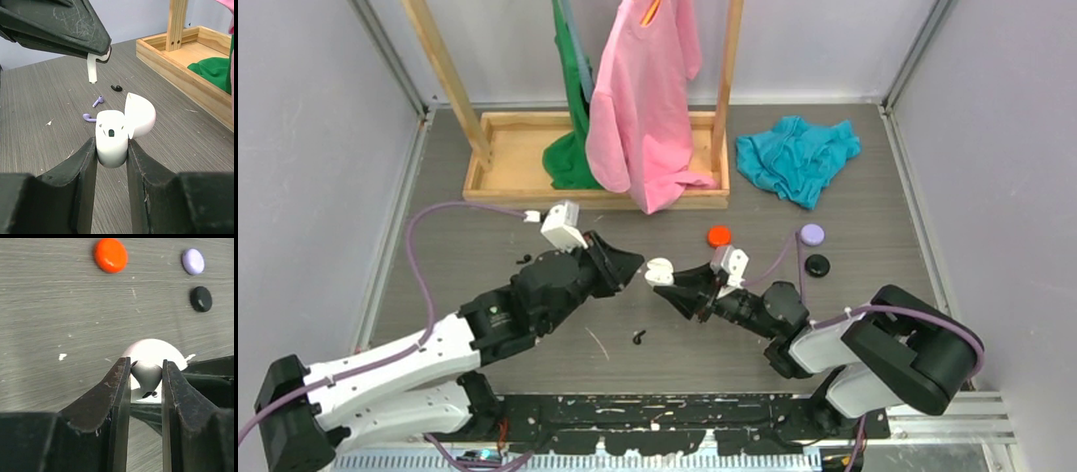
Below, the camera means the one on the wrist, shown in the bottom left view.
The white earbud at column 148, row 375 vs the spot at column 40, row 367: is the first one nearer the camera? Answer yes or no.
Yes.
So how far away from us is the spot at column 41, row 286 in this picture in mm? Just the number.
343
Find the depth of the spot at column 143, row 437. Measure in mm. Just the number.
405
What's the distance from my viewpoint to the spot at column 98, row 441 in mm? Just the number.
46
